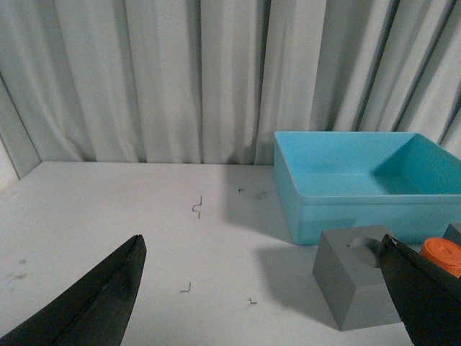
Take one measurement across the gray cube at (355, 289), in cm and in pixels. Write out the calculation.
Actual size ≈ 11.6 cm
Opposite edges: (349, 228), (360, 327)
Apparent size = √((360 - 349)² + (327 - 228)²) = 100 px
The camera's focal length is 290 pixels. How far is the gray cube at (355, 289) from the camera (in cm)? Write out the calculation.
Distance from the camera = focal length · actual size / apparent size = 290 · 11.6 / 100 = 33.6 cm
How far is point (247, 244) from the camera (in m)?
0.46
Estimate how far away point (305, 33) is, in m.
0.51
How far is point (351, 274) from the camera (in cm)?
30.9
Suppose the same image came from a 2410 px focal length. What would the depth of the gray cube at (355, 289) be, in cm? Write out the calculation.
Distance from the camera = focal length · actual size / apparent size = 2410 · 11.6 / 100 = 279.6 cm
